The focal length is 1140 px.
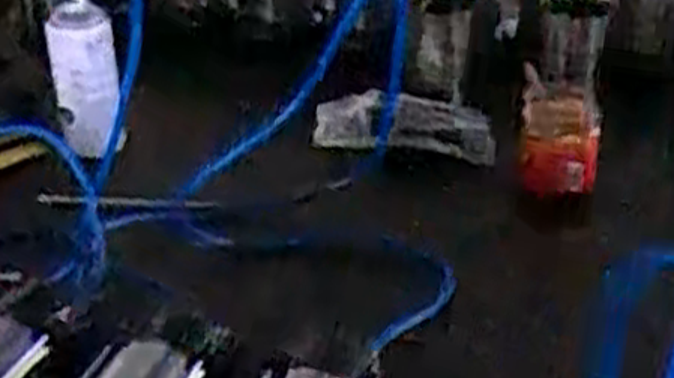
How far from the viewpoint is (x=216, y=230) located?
48.23 inches

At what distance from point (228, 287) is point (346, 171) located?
0.589 feet

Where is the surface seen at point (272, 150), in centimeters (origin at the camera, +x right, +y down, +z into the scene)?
(-6.9, -4.1, 124.8)

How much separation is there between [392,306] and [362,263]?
0.059 m

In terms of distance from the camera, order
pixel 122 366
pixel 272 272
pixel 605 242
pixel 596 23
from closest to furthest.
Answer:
pixel 122 366 → pixel 605 242 → pixel 272 272 → pixel 596 23

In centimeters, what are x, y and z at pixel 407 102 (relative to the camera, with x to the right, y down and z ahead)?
(7.8, -9.5, 126.3)

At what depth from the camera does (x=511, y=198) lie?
3.981 ft

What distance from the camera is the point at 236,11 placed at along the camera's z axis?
1.499 meters

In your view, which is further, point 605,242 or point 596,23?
point 596,23

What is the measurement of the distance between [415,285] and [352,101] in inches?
10.17

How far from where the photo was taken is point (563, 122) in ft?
3.891

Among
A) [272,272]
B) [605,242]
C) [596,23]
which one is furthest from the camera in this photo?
[596,23]

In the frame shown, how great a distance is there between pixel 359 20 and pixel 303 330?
364 millimetres

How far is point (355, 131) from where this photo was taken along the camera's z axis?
50.38 inches

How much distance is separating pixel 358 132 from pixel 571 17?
0.334m

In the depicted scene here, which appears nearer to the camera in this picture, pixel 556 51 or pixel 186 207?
pixel 186 207

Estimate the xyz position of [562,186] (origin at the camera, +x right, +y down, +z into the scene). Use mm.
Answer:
(239, -3, 1197)

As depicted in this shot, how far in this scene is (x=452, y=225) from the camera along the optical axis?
120.4 centimetres

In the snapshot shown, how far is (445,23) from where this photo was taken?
50.48 inches

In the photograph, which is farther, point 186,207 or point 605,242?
point 186,207

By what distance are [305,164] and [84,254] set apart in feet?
0.931

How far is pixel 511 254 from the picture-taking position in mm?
1149

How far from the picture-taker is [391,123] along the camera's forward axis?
49.87 inches
